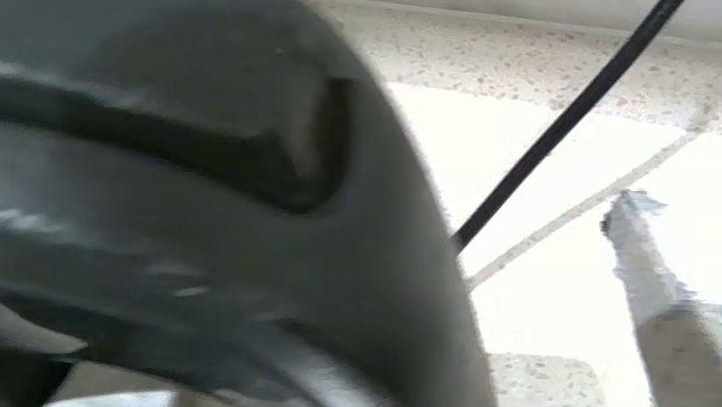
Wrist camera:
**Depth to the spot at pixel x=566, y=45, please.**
40 cm

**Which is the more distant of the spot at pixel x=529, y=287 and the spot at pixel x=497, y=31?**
The spot at pixel x=497, y=31

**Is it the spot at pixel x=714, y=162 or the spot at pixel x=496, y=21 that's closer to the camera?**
The spot at pixel x=714, y=162

